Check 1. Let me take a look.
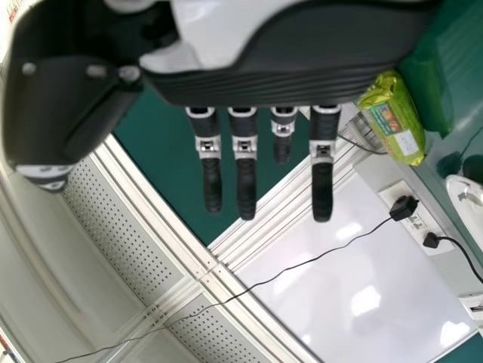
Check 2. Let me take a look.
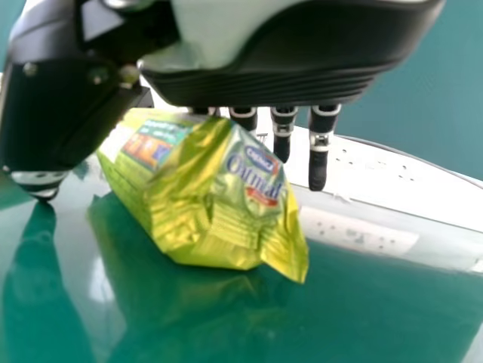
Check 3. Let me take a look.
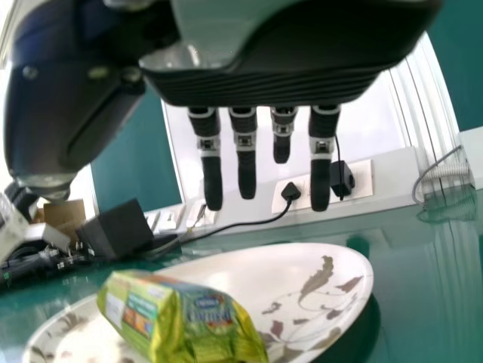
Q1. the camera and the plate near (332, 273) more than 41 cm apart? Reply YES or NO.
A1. NO

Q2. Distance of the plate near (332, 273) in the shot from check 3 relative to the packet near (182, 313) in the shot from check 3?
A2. It's about 15.0 cm.

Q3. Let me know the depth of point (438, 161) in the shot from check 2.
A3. 48.2 cm.

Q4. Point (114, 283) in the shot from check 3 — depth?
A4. Around 17.5 cm.

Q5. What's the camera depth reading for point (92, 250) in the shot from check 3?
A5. Maybe 71.0 cm.

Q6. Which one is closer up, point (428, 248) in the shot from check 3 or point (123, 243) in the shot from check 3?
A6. It looks like point (428, 248) in the shot from check 3 is nearer.

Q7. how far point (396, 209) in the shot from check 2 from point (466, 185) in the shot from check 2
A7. Roughly 15.5 cm.

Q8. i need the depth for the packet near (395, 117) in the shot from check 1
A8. 24.3 cm from the camera.

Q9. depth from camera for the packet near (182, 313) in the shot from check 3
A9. 11.9 cm or so.

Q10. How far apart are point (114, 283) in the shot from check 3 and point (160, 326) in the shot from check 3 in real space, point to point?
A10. It's about 8.5 cm.

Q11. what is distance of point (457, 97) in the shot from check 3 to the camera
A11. 44.0 cm or so.

